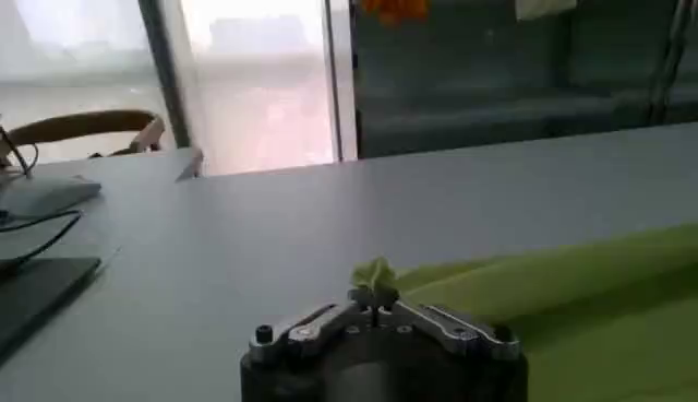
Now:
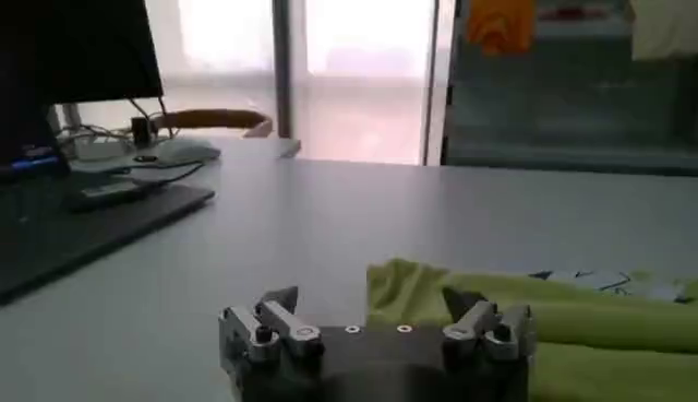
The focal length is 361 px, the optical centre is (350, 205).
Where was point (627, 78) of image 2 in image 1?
[512, 33]
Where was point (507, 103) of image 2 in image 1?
[409, 68]
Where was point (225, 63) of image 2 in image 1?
[85, 50]
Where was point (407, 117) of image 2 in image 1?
[312, 91]
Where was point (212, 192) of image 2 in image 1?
[97, 260]
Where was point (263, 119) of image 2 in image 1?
[150, 118]
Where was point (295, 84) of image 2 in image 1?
[179, 66]
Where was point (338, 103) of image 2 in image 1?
[235, 84]
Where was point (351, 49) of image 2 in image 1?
[239, 22]
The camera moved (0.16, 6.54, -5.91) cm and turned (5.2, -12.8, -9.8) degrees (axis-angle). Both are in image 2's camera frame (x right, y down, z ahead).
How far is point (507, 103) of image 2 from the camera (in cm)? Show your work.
In image 1: (409, 68)
Lens distortion: small
Corrected for the turn = (409, 68) rotated by (-5.2, 12.8, 9.8) degrees = (514, 116)
Shift in y = 116 - 103 = 13 px
Pixels from centre = 116 - 205 = -89 px
Depth = (focal length * move down - pixels from centre * move ahead) / shift = (361 * 6.54 - (-89) * (-5.91)) / 13 = (2360.94 - 525.99) / 13 = 1834.95 / 13 = 141.2 cm
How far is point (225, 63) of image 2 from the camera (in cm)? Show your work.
In image 1: (85, 50)
Lens distortion: small
Corrected for the turn = (85, 50) rotated by (-5.2, 12.8, 9.8) degrees = (221, 72)
Shift in y = 72 - 63 = 9 px, too small to triangulate
Depth by eye ~ 177.8 cm
